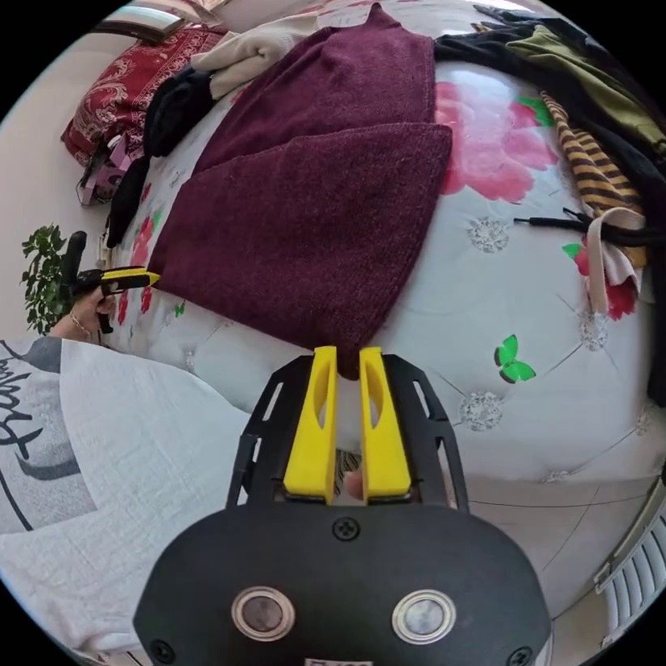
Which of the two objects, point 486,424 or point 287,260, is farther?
point 287,260

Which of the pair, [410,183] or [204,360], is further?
[204,360]

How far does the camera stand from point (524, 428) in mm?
127

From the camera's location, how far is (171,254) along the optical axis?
320mm

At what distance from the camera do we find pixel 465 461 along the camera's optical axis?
0.488ft

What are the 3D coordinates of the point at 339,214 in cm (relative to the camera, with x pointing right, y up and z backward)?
(0.6, 10.9, -19.4)

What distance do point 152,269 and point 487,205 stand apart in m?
0.521

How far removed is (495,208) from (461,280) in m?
0.075

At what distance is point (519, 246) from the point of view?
0.451 feet

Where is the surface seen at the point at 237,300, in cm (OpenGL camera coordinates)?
(-10.8, 3.8, -24.2)

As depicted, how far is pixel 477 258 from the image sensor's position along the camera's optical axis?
154 mm

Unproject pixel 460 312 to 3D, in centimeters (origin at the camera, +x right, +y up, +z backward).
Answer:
(9.8, 1.8, -15.9)

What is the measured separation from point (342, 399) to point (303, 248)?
0.490 ft

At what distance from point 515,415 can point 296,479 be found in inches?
6.63

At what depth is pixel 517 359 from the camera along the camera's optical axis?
134 millimetres

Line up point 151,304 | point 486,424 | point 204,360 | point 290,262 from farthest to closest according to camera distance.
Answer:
point 151,304 → point 204,360 → point 290,262 → point 486,424

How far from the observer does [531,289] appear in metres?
0.132

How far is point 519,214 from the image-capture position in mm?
136

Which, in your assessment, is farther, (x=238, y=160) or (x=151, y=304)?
(x=151, y=304)

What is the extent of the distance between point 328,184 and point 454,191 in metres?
0.116

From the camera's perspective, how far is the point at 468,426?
0.148 metres

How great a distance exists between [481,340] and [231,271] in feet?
0.868

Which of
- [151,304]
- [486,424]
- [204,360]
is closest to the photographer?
[486,424]
